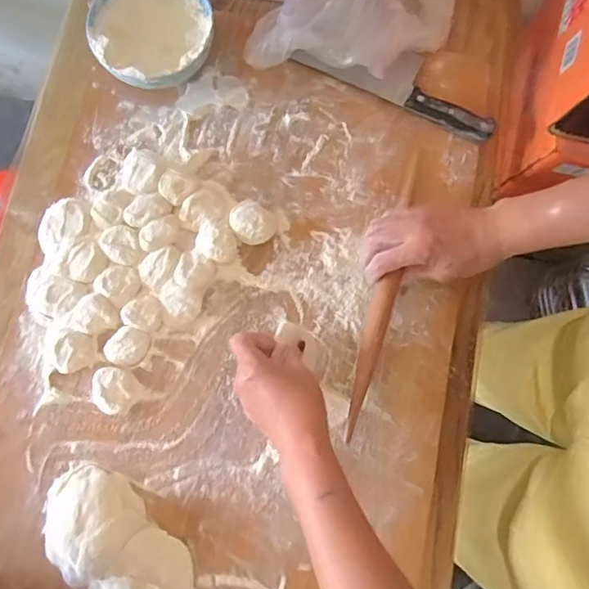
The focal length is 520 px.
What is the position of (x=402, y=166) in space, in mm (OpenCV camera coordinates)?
(131, -157, 638)

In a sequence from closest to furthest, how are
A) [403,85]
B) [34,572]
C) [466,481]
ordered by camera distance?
[34,572] → [403,85] → [466,481]

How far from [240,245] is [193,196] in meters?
0.08

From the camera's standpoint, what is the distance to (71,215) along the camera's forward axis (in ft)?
1.98

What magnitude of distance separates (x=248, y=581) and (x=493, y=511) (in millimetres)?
287

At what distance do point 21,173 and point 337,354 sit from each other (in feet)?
1.49

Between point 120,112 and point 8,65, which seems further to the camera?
point 8,65

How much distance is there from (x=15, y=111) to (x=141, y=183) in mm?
1157

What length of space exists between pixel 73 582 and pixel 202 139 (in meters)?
0.51

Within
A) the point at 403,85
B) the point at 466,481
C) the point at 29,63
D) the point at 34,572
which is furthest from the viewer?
the point at 29,63

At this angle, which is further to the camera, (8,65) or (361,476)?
(8,65)

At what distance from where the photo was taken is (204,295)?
0.61m

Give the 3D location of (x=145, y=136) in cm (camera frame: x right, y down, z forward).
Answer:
(-18.5, -19.6, 62.7)

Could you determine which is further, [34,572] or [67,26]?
[67,26]

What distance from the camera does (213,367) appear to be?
0.60m

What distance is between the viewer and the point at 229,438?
1.929 ft

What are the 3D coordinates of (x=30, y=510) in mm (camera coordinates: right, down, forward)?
(-288, 233, 578)

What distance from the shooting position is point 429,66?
2.134 ft

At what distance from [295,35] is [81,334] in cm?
41.5

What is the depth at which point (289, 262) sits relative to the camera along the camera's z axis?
61.7cm

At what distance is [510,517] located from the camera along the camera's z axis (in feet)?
1.95

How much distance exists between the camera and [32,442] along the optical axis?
57.8 centimetres

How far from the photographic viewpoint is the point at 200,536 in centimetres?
57.1
